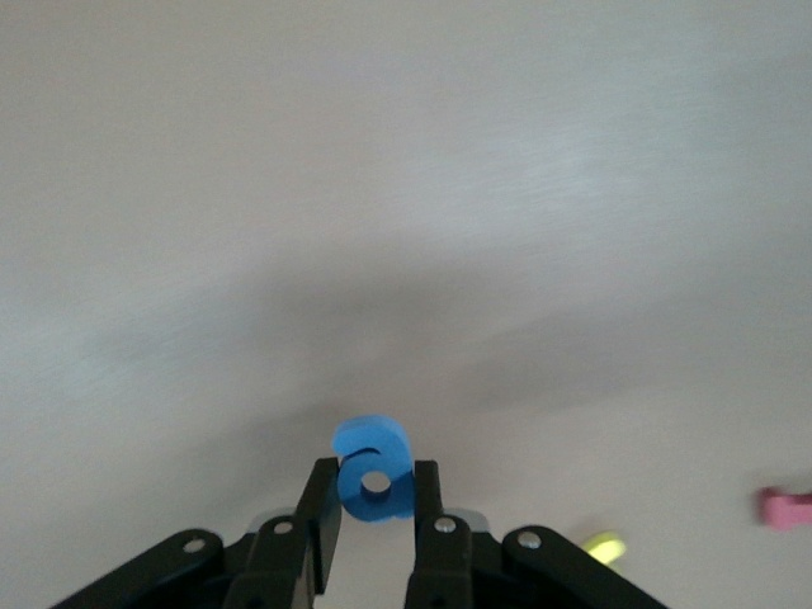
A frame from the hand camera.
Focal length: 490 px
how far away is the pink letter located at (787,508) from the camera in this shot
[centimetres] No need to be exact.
Estimated at 21 cm.
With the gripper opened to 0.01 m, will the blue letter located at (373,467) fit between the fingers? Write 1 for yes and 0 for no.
0
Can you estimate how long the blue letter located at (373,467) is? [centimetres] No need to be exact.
Roughly 3 cm at its longest.
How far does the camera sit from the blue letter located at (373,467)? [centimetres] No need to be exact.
15 cm from the camera.
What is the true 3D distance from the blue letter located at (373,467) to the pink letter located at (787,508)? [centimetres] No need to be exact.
Approximately 19 cm.
